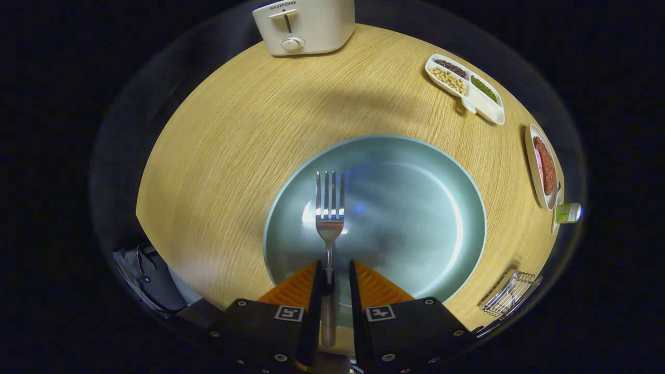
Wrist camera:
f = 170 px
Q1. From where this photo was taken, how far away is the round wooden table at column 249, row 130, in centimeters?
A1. The depth is 18.4 cm.

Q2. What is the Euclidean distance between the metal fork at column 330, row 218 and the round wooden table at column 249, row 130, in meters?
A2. Close to 0.163 m.

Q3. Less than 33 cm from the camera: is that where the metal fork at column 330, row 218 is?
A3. yep

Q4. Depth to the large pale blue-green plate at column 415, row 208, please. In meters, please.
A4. I'd say 0.157 m.

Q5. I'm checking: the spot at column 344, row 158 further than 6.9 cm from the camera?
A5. yep

